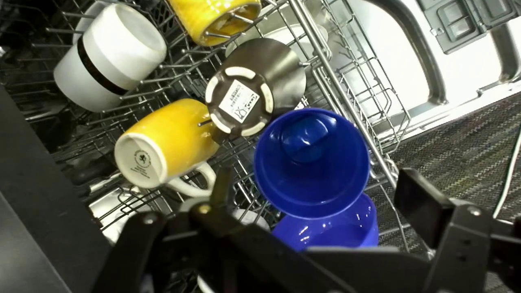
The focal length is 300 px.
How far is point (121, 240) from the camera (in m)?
0.09
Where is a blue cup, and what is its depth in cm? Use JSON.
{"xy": [313, 175], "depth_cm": 33.3}
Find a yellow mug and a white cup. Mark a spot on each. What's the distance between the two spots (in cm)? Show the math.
Yellow mug: at (175, 142), depth ≈ 29.0 cm
White cup: at (110, 57), depth ≈ 32.6 cm
Difference in the image plane ≈ 12.4 cm
Depth difference = 32.6 − 29.0 = 3.6 cm
Straight-line distance = √(difference in the image plane² + depth difference²) = √(12.4² + 3.6²) = 12.9 cm
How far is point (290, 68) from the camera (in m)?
0.31
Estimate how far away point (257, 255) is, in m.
0.08
